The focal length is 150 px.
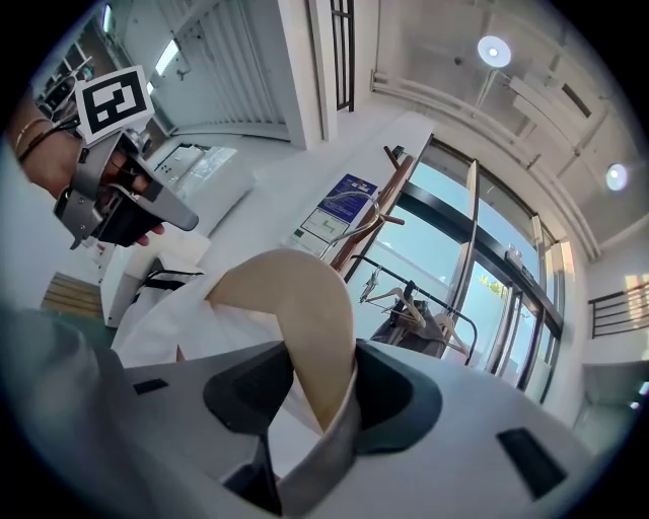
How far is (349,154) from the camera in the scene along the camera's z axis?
4.446 ft

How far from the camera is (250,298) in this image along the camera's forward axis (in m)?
0.10

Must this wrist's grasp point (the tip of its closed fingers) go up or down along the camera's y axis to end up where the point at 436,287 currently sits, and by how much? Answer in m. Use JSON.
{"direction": "down", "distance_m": 0.185}

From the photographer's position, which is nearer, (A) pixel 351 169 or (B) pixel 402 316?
(B) pixel 402 316

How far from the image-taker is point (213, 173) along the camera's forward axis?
0.87 metres

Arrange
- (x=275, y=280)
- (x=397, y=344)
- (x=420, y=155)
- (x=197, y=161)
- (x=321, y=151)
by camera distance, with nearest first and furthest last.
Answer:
(x=275, y=280) < (x=397, y=344) < (x=197, y=161) < (x=321, y=151) < (x=420, y=155)

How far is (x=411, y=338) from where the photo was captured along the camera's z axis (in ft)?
2.27

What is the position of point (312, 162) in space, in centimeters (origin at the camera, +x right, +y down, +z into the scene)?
(-11.9, -98.0, 134.4)

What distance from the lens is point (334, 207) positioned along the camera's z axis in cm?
112.3

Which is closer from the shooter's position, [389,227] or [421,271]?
[421,271]

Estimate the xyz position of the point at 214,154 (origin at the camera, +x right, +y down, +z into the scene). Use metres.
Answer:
(-0.923, -0.902, 0.955)

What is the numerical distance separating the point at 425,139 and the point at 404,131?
30.5 centimetres

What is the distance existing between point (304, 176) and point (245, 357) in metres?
1.48

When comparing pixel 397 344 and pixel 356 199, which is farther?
pixel 356 199

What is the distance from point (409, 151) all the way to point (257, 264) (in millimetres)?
2019

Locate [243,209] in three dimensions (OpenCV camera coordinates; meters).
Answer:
(-0.706, -0.463, 1.203)

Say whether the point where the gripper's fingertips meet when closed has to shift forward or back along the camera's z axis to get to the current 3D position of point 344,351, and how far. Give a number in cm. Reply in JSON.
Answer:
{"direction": "back", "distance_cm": 2.7}

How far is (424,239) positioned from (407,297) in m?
0.94

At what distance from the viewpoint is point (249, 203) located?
122.1 centimetres

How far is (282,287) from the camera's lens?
0.10 meters

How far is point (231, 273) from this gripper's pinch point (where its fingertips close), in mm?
79

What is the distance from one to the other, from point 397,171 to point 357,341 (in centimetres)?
54.0

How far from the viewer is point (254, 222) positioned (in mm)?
1147

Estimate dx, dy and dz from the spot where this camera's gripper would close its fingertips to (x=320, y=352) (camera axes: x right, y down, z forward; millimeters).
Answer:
(5, -1, -26)

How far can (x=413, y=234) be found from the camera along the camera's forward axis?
4.767 ft

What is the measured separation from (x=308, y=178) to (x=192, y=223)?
133.0cm

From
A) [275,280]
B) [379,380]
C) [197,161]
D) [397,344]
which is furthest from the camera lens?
[197,161]
